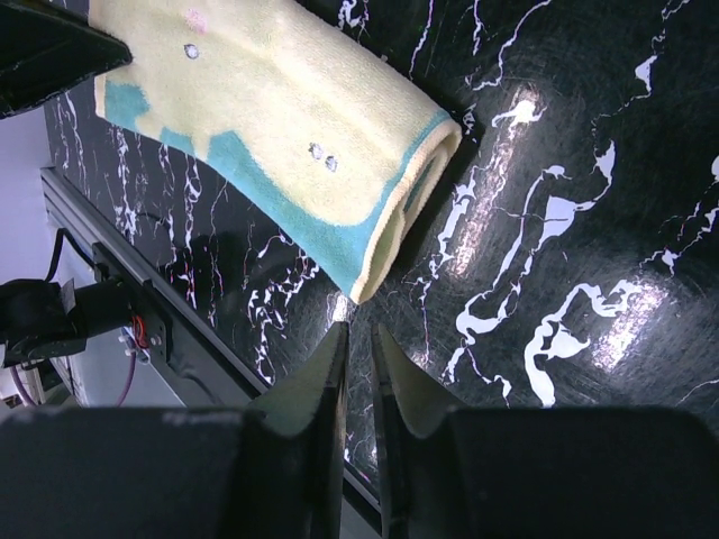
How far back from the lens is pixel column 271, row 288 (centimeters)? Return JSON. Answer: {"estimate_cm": 35.9}
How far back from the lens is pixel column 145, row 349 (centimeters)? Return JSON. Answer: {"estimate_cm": 58.6}
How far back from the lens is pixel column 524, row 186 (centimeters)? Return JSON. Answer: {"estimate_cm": 20.2}
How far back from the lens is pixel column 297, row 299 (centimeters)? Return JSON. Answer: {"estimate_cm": 33.9}
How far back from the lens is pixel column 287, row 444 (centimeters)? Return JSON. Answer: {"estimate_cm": 4.4}
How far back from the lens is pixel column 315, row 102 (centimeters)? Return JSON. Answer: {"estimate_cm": 24.2}
